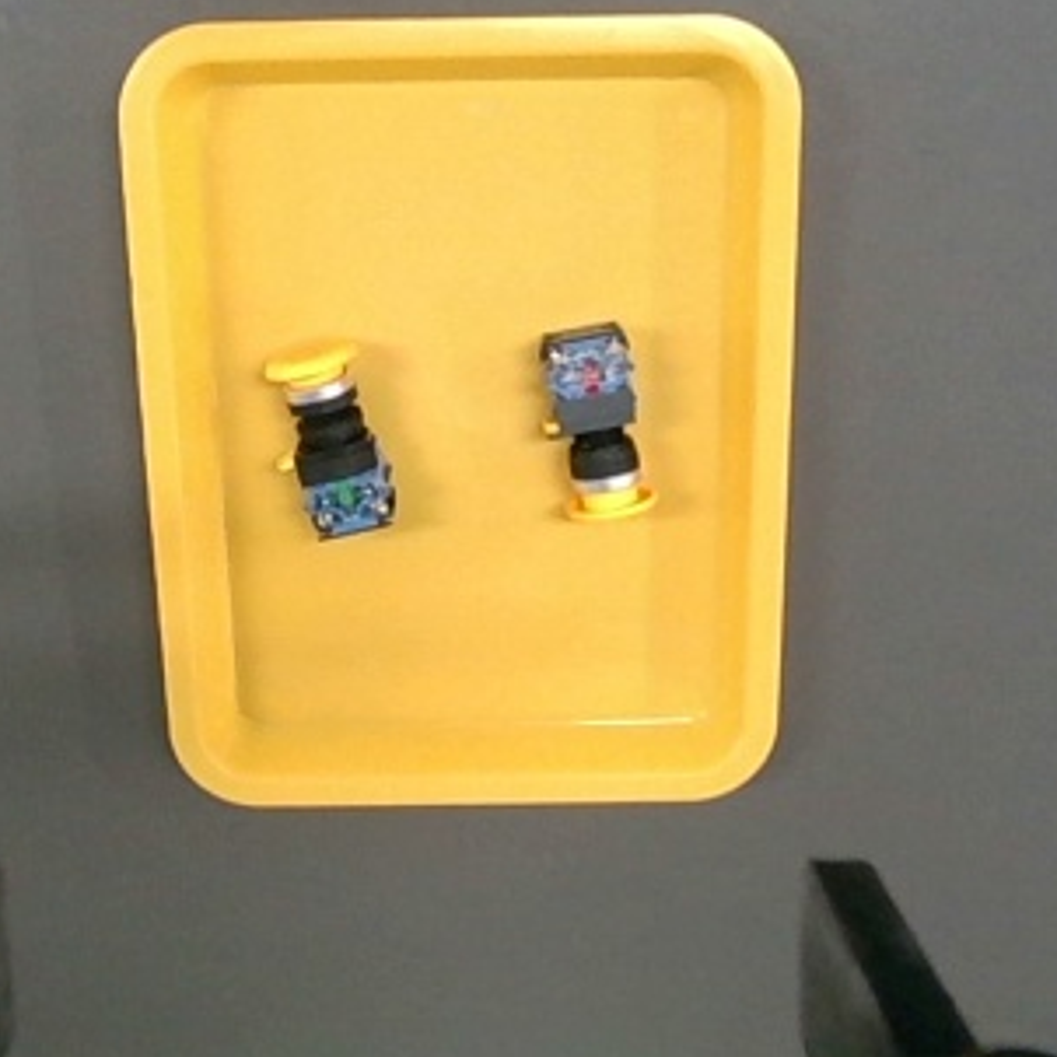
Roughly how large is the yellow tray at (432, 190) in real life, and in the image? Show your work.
True span ≈ 33.2 cm
Edge pixels: (462, 22), (462, 799)
Apparent span = 799 − 22 = 777 px
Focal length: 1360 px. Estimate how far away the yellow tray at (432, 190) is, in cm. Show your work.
Depth = focal length × true span ÷ apparent span = 1360 × 33.2 ÷ 777 = 58.1 cm
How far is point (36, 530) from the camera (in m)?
0.602
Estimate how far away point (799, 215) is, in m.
0.561
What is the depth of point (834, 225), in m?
0.562
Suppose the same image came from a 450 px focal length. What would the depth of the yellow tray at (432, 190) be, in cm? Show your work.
Depth = focal length × true span ÷ apparent span = 450 × 33.2 ÷ 777 = 19.2 cm
